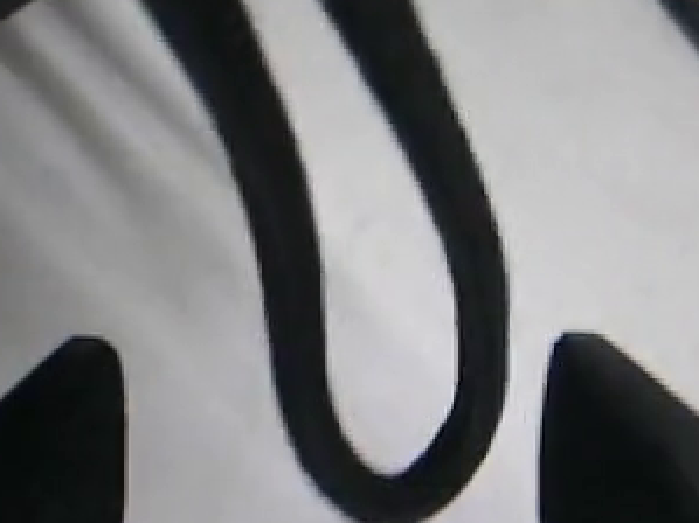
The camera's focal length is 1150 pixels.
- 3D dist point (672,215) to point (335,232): 8.1 cm
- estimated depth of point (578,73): 26.2 cm
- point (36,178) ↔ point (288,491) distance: 8.6 cm
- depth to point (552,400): 12.1 cm
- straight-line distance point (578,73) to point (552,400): 15.6 cm
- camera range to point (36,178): 23.1 cm
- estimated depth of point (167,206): 23.9 cm
